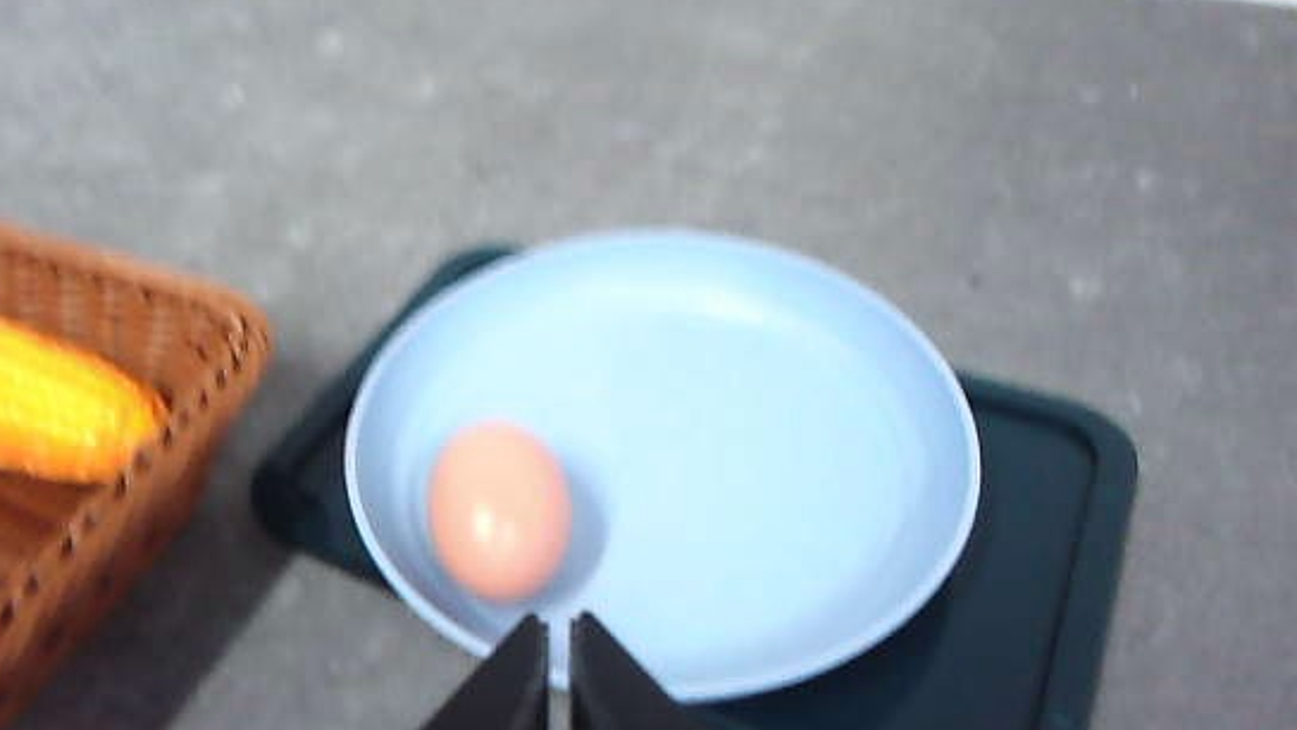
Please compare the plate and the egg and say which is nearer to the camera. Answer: The egg, it seems.
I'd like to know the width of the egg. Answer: That'd be about 42 millimetres.
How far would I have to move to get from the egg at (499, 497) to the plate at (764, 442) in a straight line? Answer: It comes to 105 millimetres.
